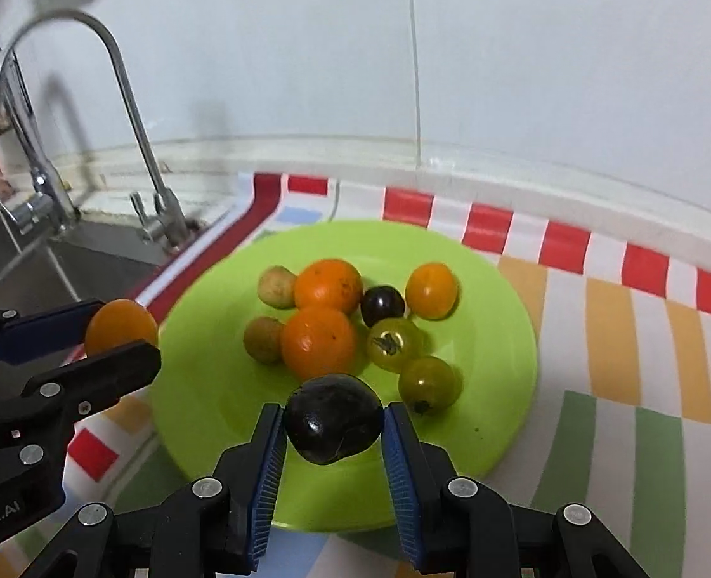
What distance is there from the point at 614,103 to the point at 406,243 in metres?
0.193

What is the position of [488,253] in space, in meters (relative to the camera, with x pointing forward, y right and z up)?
(0.284, 0.100, 0.027)

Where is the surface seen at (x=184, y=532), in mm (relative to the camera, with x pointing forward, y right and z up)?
(59, -32, -46)

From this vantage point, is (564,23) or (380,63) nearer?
(564,23)

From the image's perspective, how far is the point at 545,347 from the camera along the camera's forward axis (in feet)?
0.700

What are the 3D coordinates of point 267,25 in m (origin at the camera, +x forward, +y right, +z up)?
(0.276, -0.072, 0.229)

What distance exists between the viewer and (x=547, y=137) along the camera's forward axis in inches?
10.08

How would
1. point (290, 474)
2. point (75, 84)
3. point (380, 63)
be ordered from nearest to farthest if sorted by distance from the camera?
point (290, 474) → point (380, 63) → point (75, 84)

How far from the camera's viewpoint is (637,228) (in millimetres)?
249

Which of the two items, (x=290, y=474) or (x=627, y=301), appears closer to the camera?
(x=290, y=474)

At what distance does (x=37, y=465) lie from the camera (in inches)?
2.48

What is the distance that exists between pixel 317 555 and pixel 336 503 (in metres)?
0.027

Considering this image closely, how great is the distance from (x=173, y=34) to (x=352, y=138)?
22.3 centimetres

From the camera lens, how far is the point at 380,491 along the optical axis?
5.77 inches

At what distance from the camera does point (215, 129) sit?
0.372m

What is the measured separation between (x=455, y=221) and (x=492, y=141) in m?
0.072

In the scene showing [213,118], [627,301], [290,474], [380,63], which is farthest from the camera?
[213,118]

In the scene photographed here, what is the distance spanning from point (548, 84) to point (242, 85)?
267mm

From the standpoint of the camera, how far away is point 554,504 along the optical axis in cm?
14.3

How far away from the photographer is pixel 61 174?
0.519 m

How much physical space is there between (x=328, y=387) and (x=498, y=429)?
9.3 cm

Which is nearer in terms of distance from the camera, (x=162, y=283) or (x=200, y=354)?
(x=200, y=354)

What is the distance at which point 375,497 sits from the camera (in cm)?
14.4
